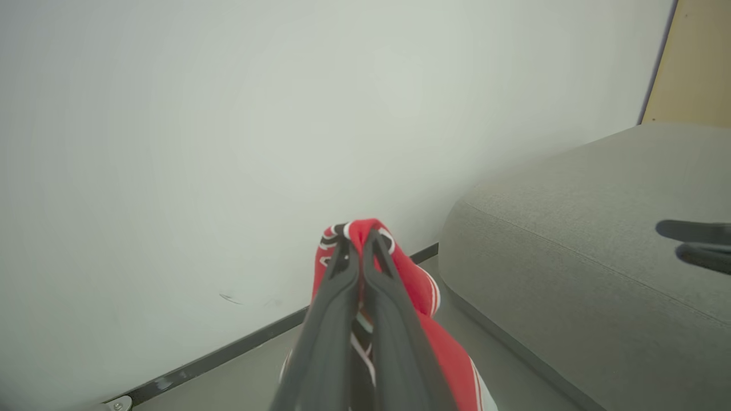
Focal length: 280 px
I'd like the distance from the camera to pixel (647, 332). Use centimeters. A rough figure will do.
It's roughly 33 centimeters from the lens.
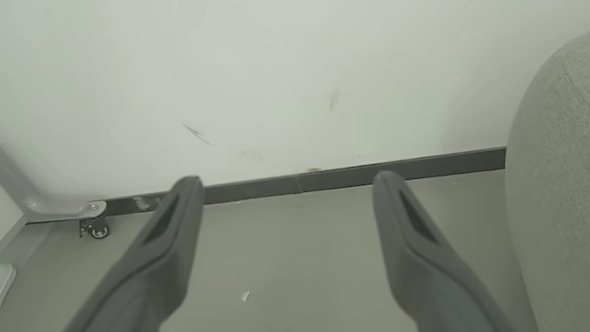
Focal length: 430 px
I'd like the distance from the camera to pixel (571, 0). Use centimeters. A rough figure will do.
It's roughly 55 centimeters from the lens.
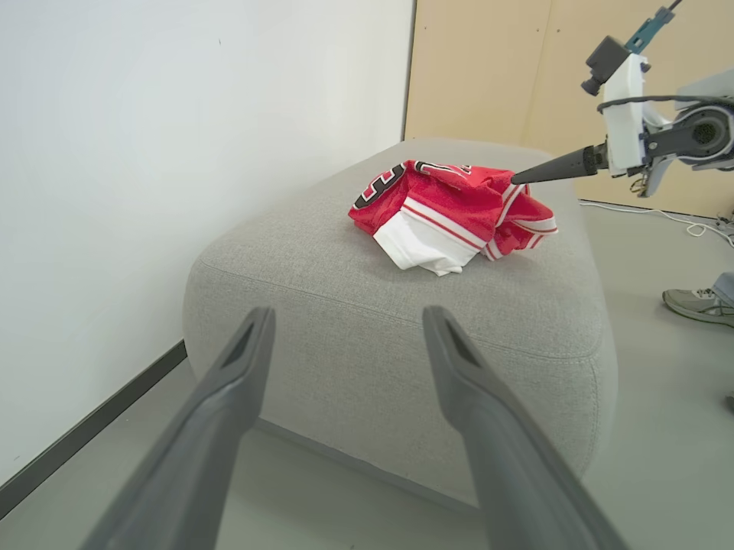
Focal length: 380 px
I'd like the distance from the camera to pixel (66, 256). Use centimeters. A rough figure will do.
It's roughly 49 centimeters from the lens.
